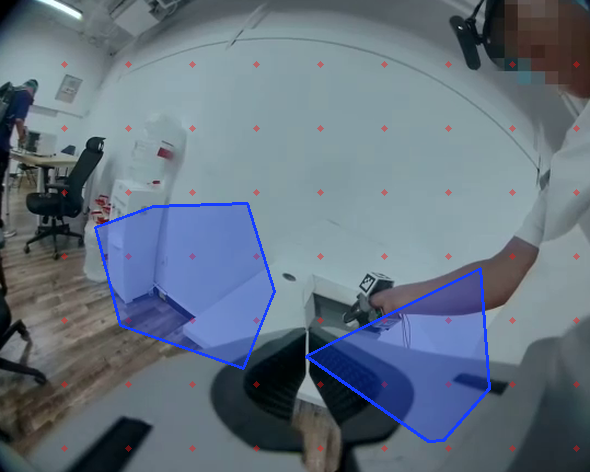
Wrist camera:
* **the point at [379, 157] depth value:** 68.8 centimetres
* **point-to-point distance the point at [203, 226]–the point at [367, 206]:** 89.7 centimetres
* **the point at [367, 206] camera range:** 72.2 centimetres
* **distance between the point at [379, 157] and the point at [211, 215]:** 92.2 centimetres
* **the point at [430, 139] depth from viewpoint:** 61.4 centimetres
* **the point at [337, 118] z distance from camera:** 71.5 centimetres
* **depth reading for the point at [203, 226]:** 91.3 centimetres
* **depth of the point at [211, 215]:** 89.4 centimetres
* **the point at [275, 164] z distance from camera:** 79.9 centimetres
